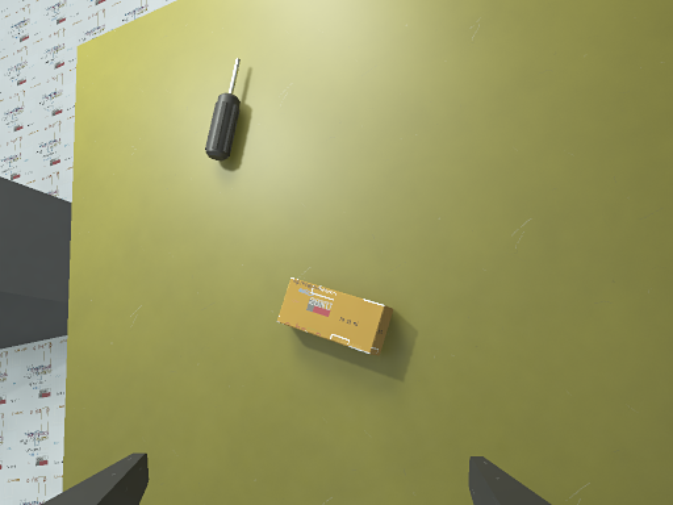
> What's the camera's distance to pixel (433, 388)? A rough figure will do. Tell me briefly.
About 0.39m from the camera.
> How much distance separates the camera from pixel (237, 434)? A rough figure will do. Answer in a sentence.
That's 0.45m.
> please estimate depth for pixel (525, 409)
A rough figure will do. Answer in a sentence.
I'd say 0.37m.
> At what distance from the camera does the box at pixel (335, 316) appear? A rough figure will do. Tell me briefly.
Close to 0.42m.
